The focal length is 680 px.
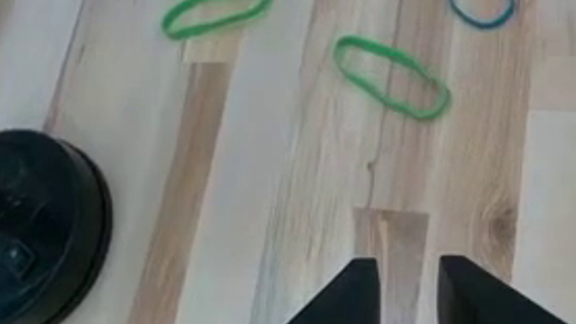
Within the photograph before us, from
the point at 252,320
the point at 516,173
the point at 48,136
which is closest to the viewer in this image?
the point at 516,173

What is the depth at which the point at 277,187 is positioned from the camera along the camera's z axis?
376 mm

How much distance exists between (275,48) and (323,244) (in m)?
0.126

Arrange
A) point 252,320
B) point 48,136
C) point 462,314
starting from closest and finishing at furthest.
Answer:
1. point 462,314
2. point 252,320
3. point 48,136

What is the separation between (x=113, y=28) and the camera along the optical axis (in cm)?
46.4

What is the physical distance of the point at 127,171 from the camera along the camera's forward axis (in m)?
0.419

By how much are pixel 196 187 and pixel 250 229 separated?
4.5cm

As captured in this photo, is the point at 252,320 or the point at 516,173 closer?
the point at 516,173

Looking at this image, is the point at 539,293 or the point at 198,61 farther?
the point at 198,61

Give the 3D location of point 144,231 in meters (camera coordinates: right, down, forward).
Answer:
(-0.082, 0.041, 0.399)

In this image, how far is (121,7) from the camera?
0.469 metres

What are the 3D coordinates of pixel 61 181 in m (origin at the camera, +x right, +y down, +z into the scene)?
(-0.128, 0.011, 0.398)

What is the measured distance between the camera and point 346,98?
379 millimetres

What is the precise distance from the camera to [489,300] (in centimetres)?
8.5

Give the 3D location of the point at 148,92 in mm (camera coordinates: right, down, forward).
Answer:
(-86, -44, 434)

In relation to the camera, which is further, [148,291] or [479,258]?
[148,291]

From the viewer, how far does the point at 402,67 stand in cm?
37.2

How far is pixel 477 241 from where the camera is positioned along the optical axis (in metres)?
0.324

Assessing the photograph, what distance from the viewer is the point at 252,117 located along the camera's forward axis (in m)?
0.398

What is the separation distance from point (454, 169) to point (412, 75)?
60 millimetres

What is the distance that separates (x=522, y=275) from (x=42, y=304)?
0.839ft

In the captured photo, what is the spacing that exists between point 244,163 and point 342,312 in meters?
0.310

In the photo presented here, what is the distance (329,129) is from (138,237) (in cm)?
12.8
